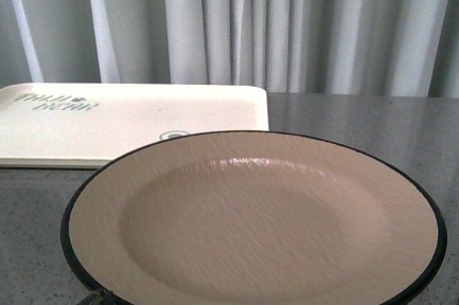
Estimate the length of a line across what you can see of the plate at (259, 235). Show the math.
True span: about 20.6 cm
Opposite edges: (62, 235), (445, 235)
Span in the image = 445 - 62 = 383 px
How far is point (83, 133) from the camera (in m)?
0.49
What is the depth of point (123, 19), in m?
0.62
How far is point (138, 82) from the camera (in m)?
0.67
